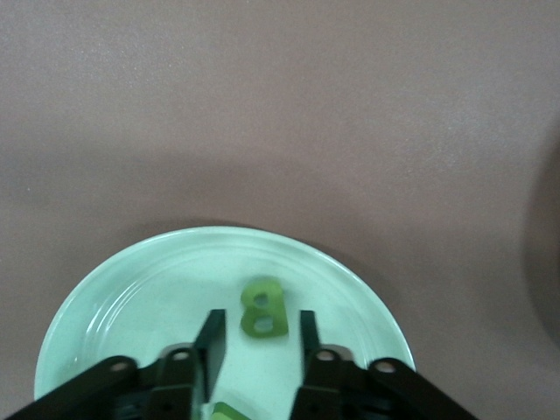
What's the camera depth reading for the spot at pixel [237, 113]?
0.176 m
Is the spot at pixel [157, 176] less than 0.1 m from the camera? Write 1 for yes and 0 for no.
0
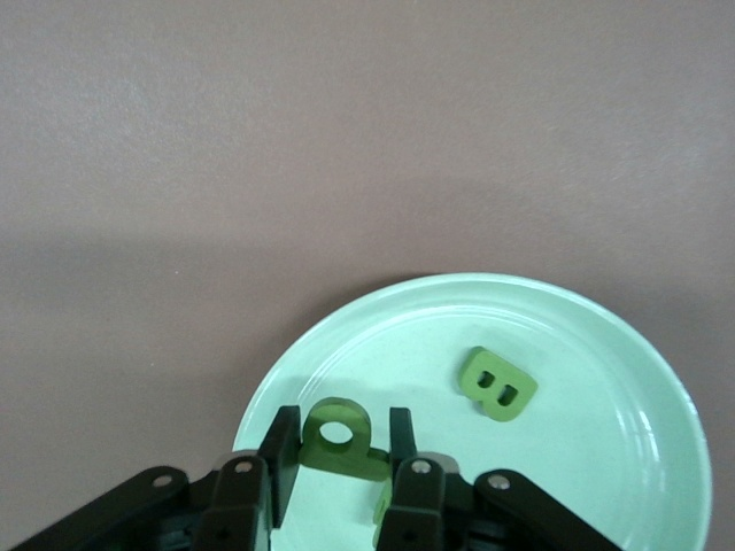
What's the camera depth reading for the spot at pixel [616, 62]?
0.181 m
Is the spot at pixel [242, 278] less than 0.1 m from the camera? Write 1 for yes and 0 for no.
0
